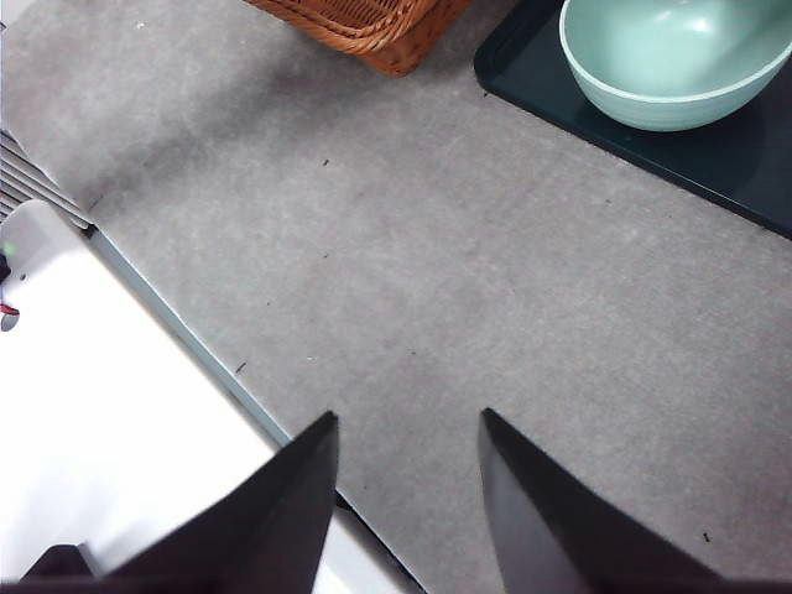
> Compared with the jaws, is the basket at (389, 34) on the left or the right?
left
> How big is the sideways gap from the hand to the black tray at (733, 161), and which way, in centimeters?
right by 18.0 cm
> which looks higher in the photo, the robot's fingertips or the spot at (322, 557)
the robot's fingertips
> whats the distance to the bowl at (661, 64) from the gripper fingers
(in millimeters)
321 mm
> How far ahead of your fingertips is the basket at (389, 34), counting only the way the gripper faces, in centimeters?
27.8 cm
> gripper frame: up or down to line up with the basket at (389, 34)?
up
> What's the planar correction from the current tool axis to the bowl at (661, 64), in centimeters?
right by 15.7 cm; up by 8.0 cm
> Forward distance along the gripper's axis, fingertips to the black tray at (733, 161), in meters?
0.210 m
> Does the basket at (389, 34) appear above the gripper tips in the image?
yes
